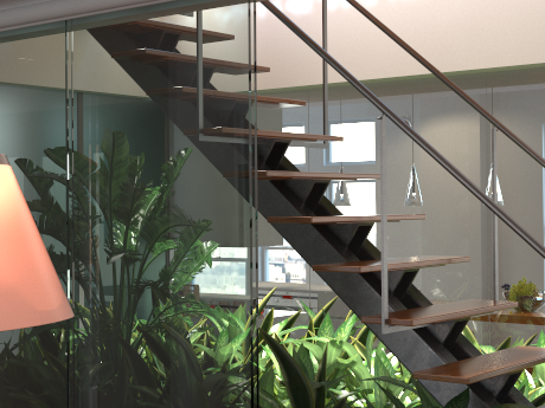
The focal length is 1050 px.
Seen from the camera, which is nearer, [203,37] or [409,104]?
[203,37]

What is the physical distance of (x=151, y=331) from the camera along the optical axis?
3766 millimetres

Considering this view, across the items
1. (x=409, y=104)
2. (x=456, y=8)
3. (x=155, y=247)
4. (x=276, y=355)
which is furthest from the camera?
(x=409, y=104)

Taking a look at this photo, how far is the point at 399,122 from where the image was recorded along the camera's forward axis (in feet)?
11.1

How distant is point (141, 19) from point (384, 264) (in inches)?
49.6

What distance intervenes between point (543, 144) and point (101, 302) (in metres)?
2.64

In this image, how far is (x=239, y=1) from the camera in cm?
350

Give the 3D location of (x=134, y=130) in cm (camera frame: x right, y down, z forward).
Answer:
(-50, -27, 381)

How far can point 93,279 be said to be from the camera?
396 centimetres

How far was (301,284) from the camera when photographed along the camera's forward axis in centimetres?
645

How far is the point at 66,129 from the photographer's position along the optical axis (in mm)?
4058

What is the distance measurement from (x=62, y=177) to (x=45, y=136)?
0.63 ft

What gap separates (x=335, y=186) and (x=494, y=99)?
114 centimetres

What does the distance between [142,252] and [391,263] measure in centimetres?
89

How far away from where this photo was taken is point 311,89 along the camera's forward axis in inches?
252

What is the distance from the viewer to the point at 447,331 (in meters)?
3.67

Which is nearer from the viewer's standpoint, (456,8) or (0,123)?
(0,123)

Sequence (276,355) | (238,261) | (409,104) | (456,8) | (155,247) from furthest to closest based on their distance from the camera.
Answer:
(409,104) → (456,8) → (276,355) → (155,247) → (238,261)

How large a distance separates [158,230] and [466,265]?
8.17ft

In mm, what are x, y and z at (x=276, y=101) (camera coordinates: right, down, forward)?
(18, -437, 4440)

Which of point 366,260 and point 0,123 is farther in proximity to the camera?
point 0,123

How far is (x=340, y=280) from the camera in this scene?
152 inches

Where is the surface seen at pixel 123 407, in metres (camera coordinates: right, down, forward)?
(-0.54, 0.74, 3.86)
